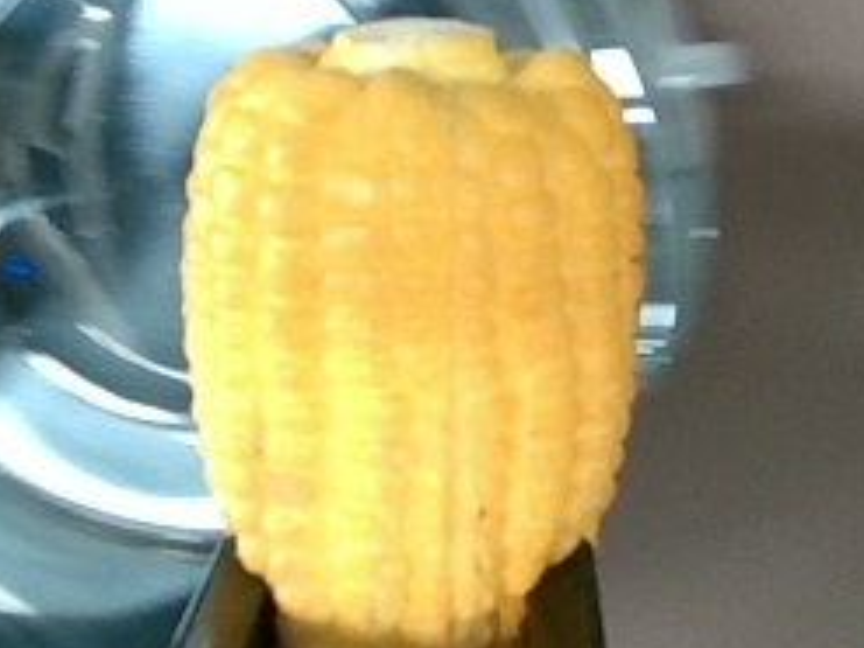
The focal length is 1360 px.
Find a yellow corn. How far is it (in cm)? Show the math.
Pixel: (411, 338)
Edge pixels: (215, 492), (613, 492)
Size in the image = 613 - 215 = 398 px
True size ≈ 4.4 cm
Distance = focal length * true size / size in the image = 1360 * 4.4 / 398 = 15.0 cm
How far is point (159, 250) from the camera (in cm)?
36.6
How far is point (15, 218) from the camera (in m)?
0.362
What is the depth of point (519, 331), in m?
0.141
